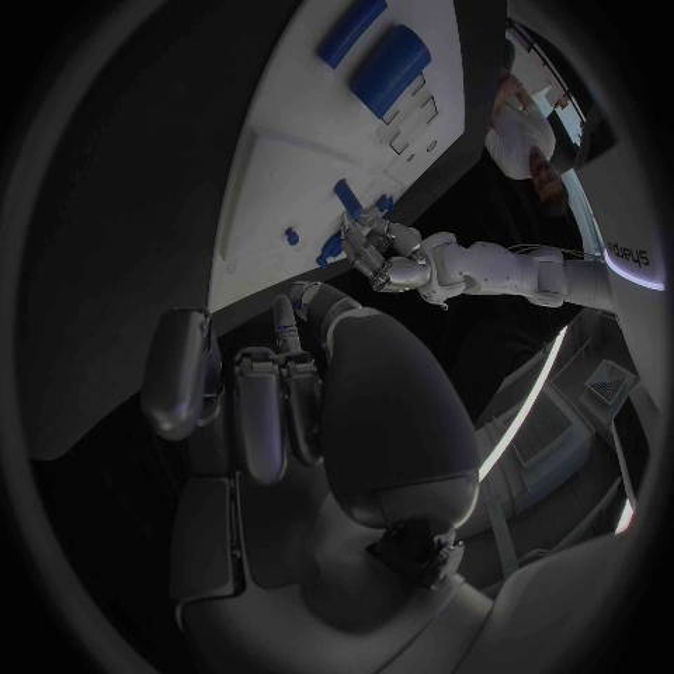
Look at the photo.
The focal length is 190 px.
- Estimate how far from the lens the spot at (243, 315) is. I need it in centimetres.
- Around 34.3 centimetres
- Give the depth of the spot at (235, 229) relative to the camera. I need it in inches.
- Around 5.4 inches
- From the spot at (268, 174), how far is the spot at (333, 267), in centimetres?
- Around 39.2 centimetres
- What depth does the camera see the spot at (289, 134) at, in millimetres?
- Around 109 millimetres
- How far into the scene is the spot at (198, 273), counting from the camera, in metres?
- Around 0.166 metres
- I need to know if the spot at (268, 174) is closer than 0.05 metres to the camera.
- No
